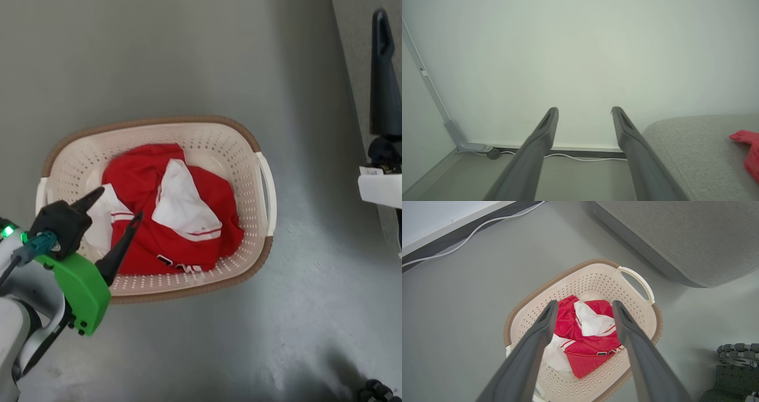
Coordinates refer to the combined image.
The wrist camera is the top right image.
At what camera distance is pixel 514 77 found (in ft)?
1.667

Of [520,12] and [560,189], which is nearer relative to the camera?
[520,12]

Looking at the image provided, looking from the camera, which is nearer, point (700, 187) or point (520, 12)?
point (700, 187)

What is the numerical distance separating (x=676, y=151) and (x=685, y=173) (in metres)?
0.047

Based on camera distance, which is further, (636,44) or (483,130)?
(483,130)

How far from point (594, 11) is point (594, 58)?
5.03 inches

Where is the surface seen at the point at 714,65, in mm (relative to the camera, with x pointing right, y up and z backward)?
(404, 104, -399)

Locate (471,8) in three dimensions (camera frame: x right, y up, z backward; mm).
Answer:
(-345, 288, -420)

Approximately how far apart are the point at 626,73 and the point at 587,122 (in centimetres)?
23.6

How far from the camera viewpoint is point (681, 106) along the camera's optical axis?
47.3 centimetres

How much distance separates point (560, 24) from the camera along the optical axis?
0.408m

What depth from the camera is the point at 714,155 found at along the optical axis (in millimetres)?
218

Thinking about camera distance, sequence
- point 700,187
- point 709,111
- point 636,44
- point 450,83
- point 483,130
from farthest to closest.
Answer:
point 483,130 > point 450,83 > point 709,111 > point 636,44 > point 700,187

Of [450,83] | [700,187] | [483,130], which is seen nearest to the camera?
[700,187]

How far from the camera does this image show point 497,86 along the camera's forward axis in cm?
53.2

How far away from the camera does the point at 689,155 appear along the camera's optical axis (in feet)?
0.772

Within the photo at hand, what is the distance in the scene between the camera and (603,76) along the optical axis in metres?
0.463

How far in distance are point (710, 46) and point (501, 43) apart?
64.0cm

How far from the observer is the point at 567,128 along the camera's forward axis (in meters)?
0.580

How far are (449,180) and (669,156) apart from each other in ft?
2.686

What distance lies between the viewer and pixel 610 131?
0.558 m

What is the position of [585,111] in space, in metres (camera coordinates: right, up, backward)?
(0.021, -0.047, -0.533)

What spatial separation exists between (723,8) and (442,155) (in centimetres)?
111.2
